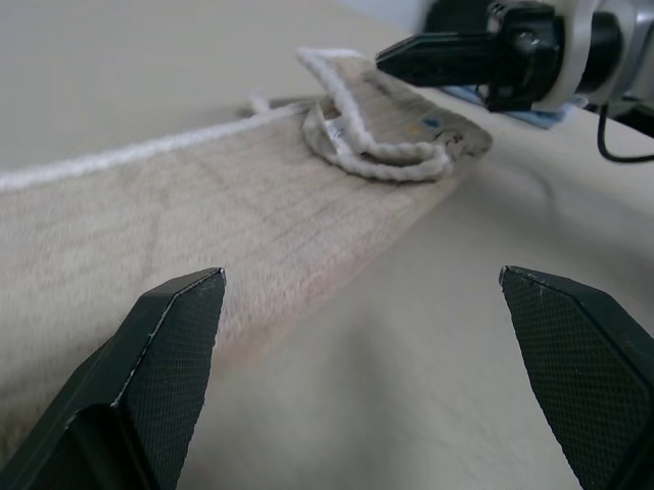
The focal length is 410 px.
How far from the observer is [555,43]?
0.221 m

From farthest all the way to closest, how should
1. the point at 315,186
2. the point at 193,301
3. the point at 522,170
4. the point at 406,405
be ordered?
the point at 522,170
the point at 315,186
the point at 406,405
the point at 193,301

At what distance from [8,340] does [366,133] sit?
185 mm

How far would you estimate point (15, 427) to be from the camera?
0.095m

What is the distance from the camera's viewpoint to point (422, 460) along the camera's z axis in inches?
4.86

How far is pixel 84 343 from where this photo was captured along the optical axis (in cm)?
11.5

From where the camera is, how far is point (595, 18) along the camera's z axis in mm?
228

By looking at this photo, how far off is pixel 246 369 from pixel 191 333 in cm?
5.1

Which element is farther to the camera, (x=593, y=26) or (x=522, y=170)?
(x=522, y=170)

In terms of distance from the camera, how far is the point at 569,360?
7.4cm

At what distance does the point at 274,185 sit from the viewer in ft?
0.647

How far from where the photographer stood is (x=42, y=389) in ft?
0.336

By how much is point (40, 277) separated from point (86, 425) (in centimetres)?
9.6

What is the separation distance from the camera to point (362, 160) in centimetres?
22.3

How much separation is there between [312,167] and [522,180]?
0.583 feet

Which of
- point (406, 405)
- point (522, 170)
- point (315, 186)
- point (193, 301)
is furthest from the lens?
point (522, 170)

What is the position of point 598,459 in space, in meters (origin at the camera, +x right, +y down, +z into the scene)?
(0.045, 0.036, 0.066)

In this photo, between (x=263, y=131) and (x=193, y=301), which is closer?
(x=193, y=301)

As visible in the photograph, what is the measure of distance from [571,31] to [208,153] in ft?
0.685

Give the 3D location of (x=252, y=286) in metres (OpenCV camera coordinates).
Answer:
(-0.027, 0.015, 0.146)

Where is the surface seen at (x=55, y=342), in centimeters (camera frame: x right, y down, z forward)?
(-7.7, 2.8, 11.3)
